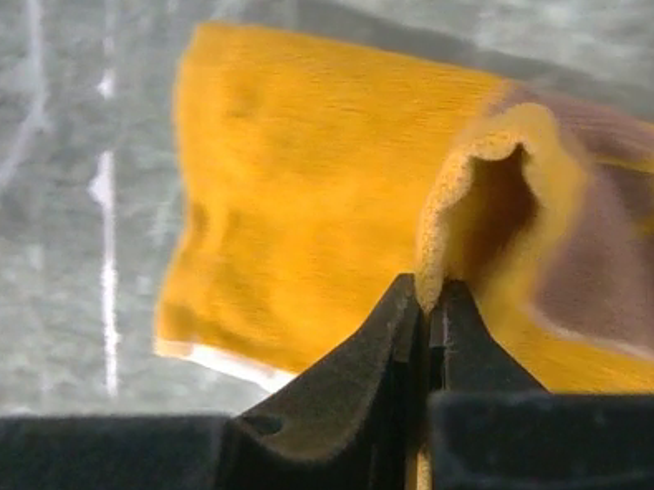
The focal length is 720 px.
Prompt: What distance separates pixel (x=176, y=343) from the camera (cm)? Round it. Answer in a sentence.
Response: Pixel (x=176, y=343) has a depth from the camera of 27 centimetres.

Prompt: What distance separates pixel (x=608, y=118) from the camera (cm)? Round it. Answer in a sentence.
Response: Pixel (x=608, y=118) has a depth from the camera of 18 centimetres.

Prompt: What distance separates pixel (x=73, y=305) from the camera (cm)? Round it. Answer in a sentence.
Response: Pixel (x=73, y=305) has a depth from the camera of 31 centimetres.

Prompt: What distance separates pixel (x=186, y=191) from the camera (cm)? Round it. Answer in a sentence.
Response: Pixel (x=186, y=191) has a depth from the camera of 27 centimetres.

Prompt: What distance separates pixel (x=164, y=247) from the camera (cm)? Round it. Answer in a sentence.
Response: Pixel (x=164, y=247) has a depth from the camera of 28 centimetres.

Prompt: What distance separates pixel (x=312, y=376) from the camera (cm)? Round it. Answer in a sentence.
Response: Pixel (x=312, y=376) has a depth from the camera of 9 centimetres.

